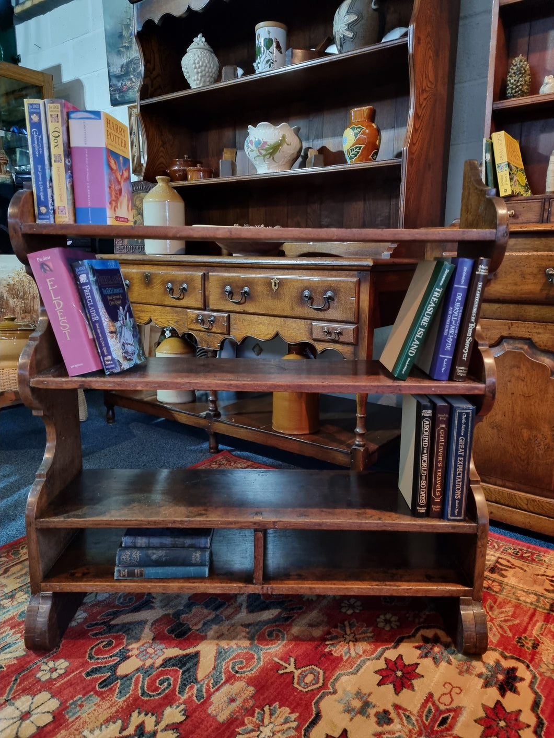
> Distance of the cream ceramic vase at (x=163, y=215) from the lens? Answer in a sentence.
The z-distance from the camera to the cream ceramic vase at (x=163, y=215) is 2.11 metres.
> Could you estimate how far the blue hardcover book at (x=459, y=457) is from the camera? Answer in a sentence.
The distance from the camera to the blue hardcover book at (x=459, y=457) is 1.24 metres.
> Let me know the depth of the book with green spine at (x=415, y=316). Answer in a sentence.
The z-distance from the camera to the book with green spine at (x=415, y=316) is 1.23 metres.
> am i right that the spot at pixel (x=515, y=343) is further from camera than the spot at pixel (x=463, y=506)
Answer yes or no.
yes
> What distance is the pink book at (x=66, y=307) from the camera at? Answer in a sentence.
The pink book at (x=66, y=307) appears at a camera distance of 1.25 metres.
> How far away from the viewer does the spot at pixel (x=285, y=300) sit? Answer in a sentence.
The camera depth at the spot at pixel (x=285, y=300) is 1.73 metres.
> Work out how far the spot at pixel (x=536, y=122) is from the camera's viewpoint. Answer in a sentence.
The estimated depth of the spot at pixel (x=536, y=122) from the camera is 1.72 metres.
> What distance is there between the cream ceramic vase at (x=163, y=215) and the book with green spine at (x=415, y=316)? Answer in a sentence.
The real-world distance between the cream ceramic vase at (x=163, y=215) and the book with green spine at (x=415, y=316) is approximately 1.15 metres.
